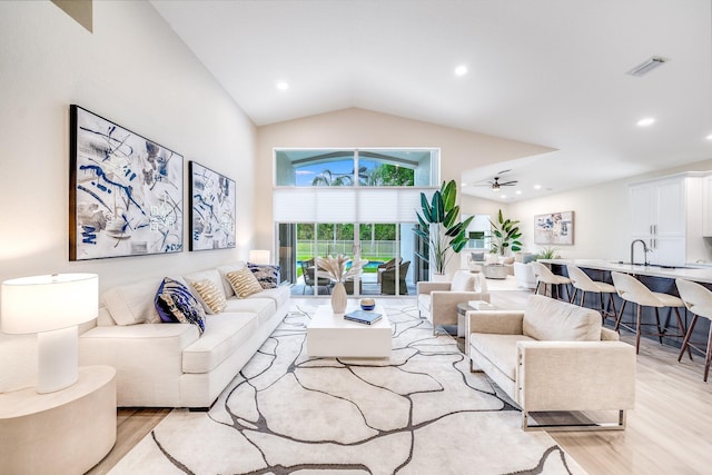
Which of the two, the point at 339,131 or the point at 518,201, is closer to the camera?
the point at 339,131

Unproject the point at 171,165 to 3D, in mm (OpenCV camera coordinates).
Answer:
(-2004, -787, 3229)

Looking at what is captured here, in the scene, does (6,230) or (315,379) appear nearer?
(6,230)

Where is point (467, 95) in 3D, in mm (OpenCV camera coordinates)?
(1696, -2160, 4500)

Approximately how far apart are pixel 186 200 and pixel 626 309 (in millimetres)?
5938

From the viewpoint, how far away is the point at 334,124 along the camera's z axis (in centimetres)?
580

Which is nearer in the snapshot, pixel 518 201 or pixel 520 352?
pixel 520 352

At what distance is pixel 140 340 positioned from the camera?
2.12 meters

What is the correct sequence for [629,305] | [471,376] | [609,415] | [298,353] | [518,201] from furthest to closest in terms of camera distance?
[518,201] → [629,305] → [298,353] → [471,376] → [609,415]

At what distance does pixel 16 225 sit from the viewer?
1.80m

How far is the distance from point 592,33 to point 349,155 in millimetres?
3910

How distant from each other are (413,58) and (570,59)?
1779 millimetres

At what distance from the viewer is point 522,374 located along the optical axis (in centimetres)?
193

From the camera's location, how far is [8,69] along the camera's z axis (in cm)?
175

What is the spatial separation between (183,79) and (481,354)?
4.29 metres

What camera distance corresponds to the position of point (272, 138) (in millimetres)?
5852

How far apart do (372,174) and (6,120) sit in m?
4.88

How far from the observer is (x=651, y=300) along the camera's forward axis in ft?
10.1

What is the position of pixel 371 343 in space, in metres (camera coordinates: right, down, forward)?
(0.15, 1.07, 3.00)

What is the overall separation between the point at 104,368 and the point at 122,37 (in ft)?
8.90

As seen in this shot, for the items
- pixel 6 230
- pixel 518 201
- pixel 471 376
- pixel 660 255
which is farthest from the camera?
pixel 518 201

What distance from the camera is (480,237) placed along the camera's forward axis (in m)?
10.3

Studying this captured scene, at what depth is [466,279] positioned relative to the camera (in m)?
4.06
